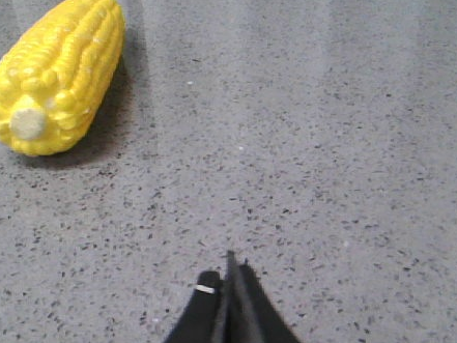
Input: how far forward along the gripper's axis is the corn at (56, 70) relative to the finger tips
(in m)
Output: 0.125 metres.
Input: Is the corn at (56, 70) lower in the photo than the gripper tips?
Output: No.
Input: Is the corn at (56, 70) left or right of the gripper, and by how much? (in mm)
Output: Left 75 millimetres.
